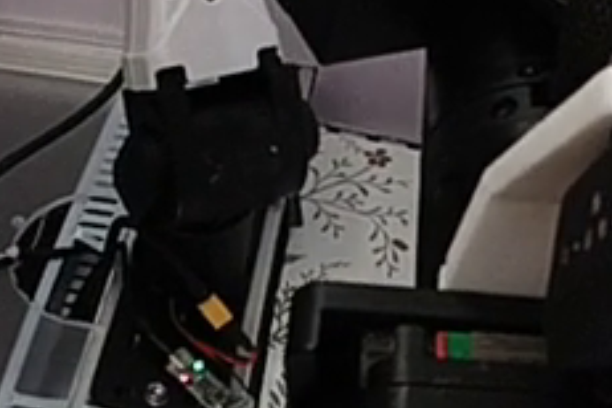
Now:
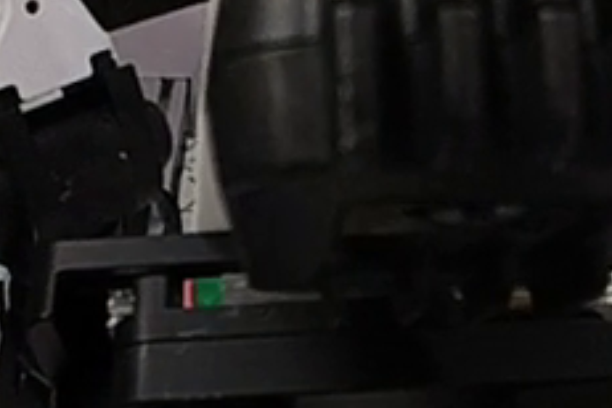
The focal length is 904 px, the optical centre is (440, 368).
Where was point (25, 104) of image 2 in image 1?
[188, 84]
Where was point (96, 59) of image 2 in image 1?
[263, 54]
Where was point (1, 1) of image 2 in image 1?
out of view
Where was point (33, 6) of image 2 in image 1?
out of view
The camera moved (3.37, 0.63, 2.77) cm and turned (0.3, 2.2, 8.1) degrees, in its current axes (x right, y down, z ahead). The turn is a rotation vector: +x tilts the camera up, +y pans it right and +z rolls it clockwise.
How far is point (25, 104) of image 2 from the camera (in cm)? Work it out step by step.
Match in image 1: (188, 84)
Lens distortion: too large to triangulate
Depth by eye ≈ 33.2 cm
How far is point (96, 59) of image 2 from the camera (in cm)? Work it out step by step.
Match in image 1: (263, 54)
Lens distortion: too large to triangulate
Depth by eye ≈ 34.4 cm
